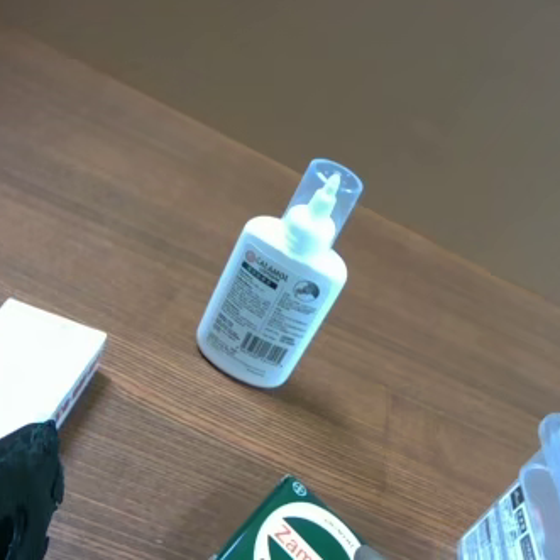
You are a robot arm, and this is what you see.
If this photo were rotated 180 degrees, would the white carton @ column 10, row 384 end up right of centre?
yes
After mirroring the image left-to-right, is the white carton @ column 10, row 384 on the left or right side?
right
